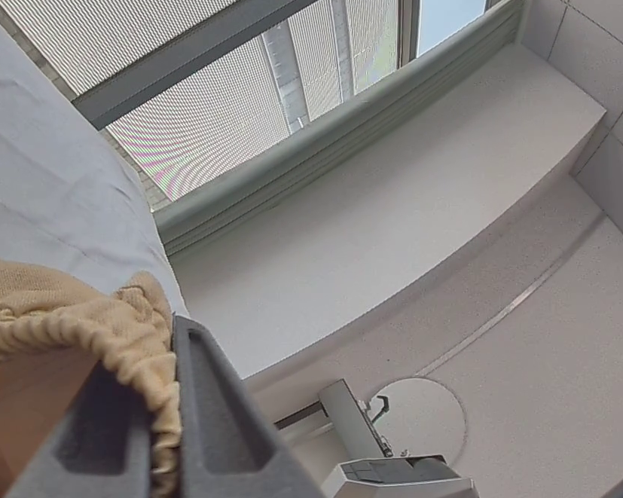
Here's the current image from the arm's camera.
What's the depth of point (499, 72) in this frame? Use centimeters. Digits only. 252.2
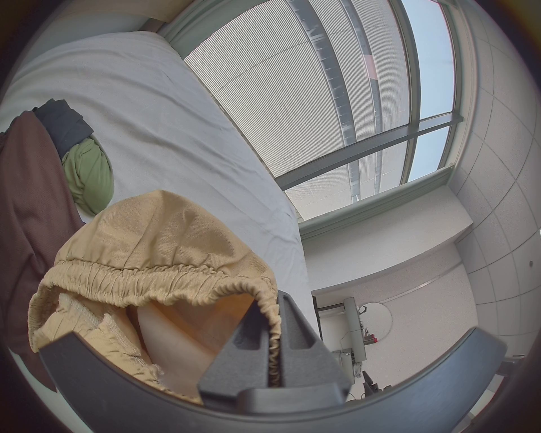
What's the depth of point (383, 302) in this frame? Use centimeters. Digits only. 186.7
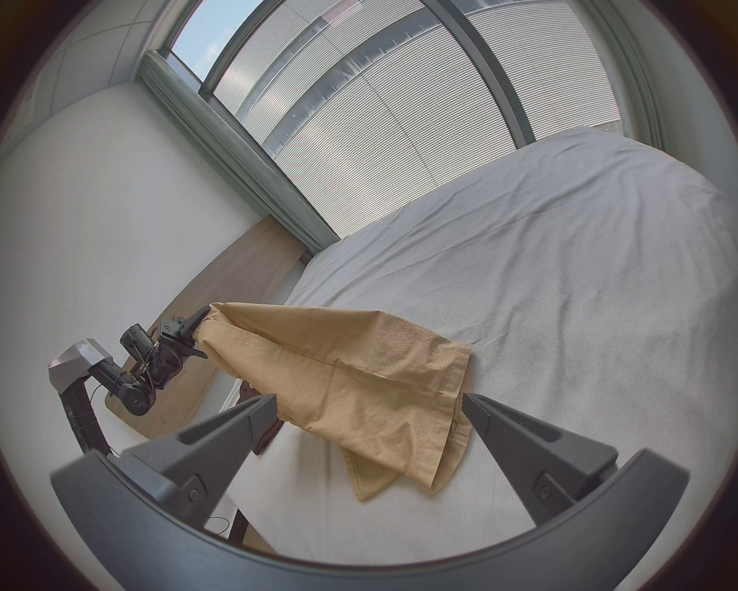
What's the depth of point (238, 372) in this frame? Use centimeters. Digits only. 25.8
